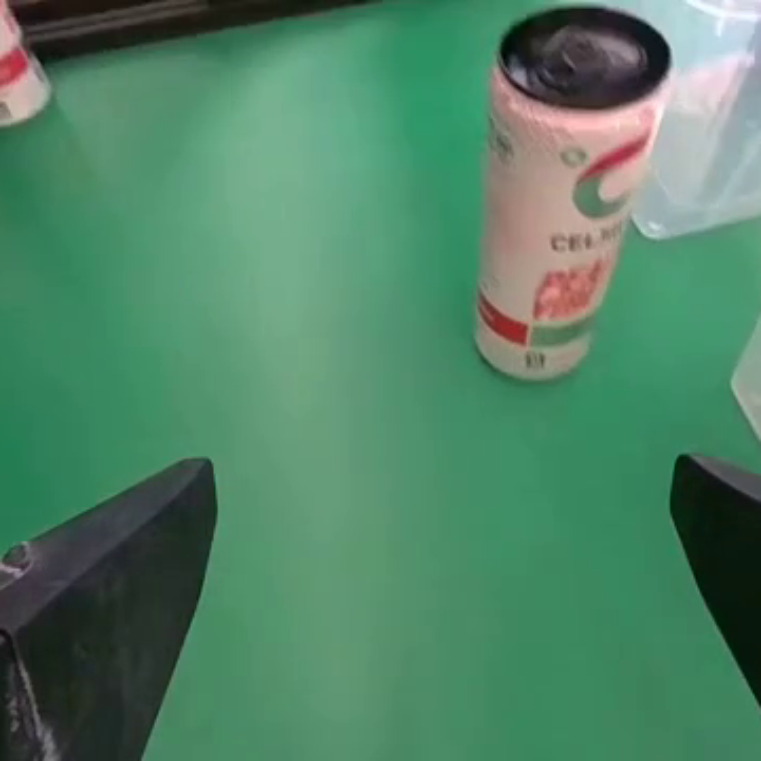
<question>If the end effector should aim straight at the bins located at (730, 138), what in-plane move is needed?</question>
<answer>0.145 meters to the right, then 0.049 meters up.</answer>
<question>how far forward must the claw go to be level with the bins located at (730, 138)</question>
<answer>0.238 meters.</answer>
